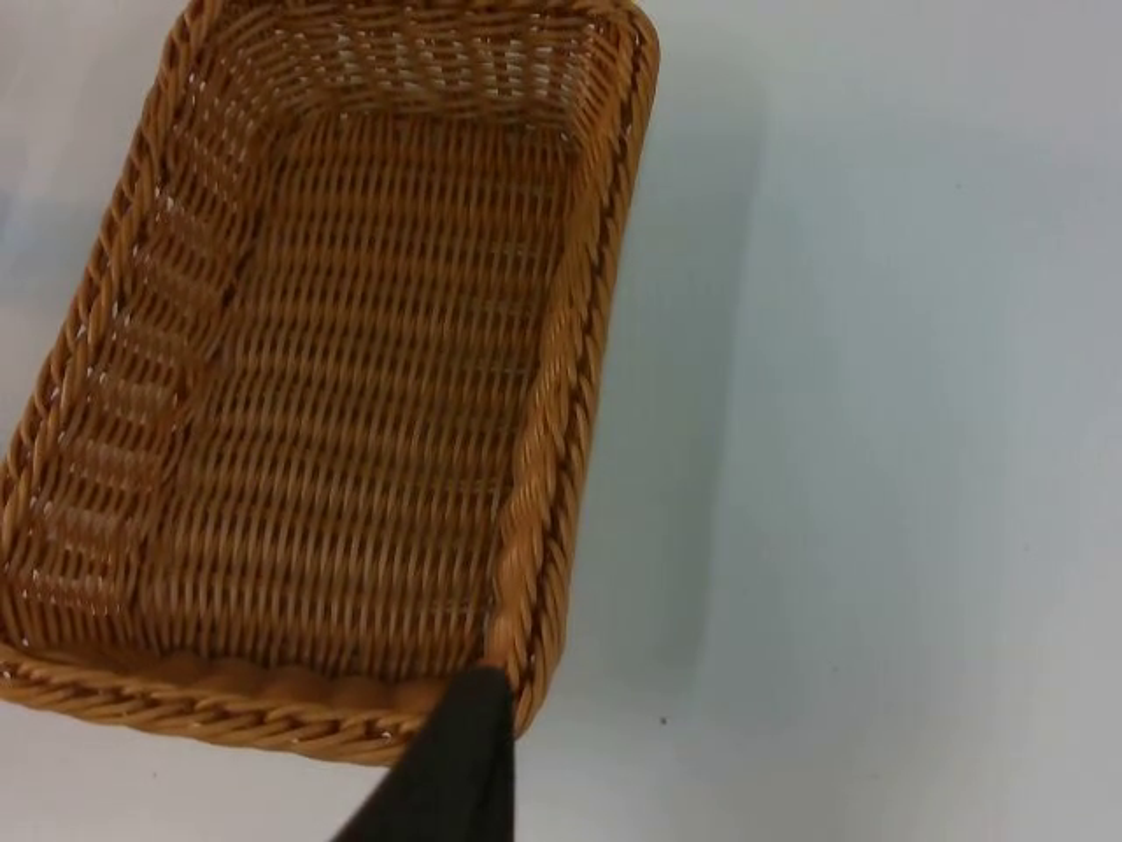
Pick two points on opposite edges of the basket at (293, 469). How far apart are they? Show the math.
Real size ≈ 18.8 cm
Opposite edges: (68, 313), (596, 400)
Size in pixels = √((596 − 68)² + (400 − 313)²) = 535 px
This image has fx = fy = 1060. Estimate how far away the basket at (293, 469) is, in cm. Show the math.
Depth = focal length × real size / size in pixels = 1060 × 18.8 / 535 = 37.2 cm
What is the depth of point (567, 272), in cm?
39.3
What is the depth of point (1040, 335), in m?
0.42
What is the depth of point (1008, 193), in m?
0.45
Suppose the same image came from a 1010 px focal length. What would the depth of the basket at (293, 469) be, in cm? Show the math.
Depth = focal length × real size / size in pixels = 1010 × 18.8 / 535 = 35.5 cm
